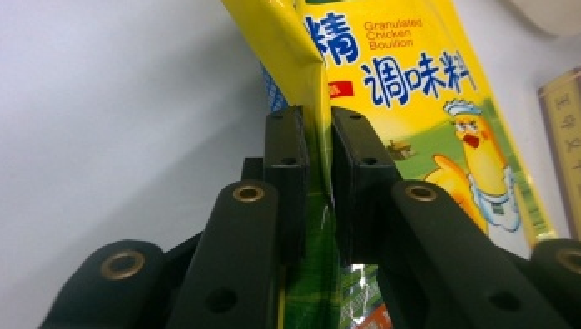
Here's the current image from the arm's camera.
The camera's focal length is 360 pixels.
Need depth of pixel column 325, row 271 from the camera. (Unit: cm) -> 9.1 cm.
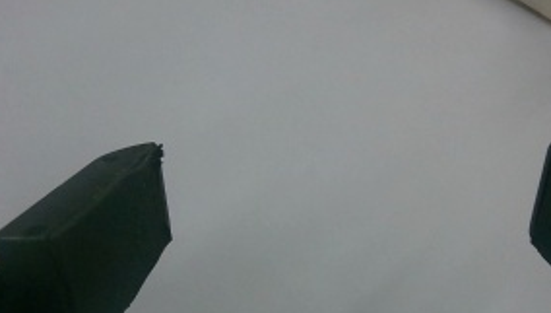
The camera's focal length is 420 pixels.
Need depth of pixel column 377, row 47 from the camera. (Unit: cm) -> 31.0 cm.
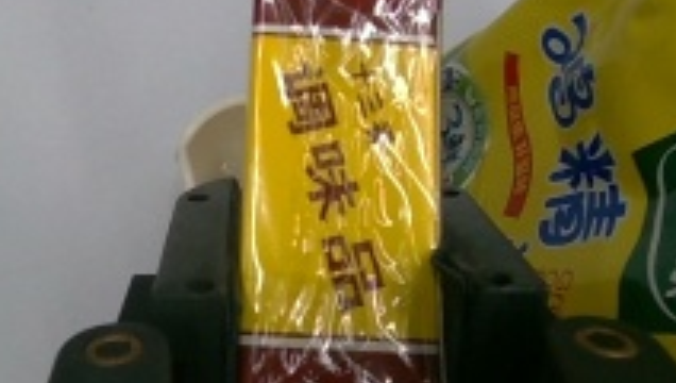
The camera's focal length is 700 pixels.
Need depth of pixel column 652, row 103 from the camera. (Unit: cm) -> 11.7 cm.
